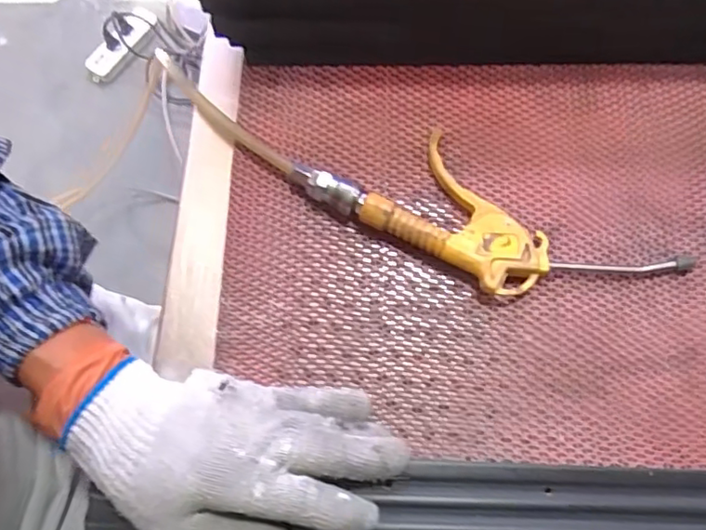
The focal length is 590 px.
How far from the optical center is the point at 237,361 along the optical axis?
1.259 feet

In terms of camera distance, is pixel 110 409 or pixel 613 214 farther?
pixel 613 214

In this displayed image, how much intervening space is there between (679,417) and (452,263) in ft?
0.576

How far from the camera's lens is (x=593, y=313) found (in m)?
0.391

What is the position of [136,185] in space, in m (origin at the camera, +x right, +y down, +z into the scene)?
(-0.448, -0.164, 1.246)

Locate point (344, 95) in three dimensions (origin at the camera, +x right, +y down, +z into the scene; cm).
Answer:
(-0.6, -12.2, 43.1)

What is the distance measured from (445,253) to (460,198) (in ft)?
0.141

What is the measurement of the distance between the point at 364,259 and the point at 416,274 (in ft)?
0.120

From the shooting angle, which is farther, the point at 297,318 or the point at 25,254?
the point at 297,318

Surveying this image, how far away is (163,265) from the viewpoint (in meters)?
1.204

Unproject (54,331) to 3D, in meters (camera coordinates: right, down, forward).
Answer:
(-0.162, 0.036, 0.328)

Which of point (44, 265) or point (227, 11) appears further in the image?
point (227, 11)

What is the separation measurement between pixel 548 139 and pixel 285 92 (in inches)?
7.62

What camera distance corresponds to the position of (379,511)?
34.1 cm

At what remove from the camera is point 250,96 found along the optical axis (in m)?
0.432

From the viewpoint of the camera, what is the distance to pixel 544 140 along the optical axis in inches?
16.94

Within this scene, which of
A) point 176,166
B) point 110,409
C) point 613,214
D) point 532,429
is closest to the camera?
point 110,409

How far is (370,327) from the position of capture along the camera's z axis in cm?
39.1

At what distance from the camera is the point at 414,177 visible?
0.418 m

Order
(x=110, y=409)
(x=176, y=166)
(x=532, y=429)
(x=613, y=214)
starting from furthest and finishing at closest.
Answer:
(x=176, y=166)
(x=613, y=214)
(x=532, y=429)
(x=110, y=409)

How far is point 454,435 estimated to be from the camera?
37.2cm

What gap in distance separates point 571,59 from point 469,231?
0.162m
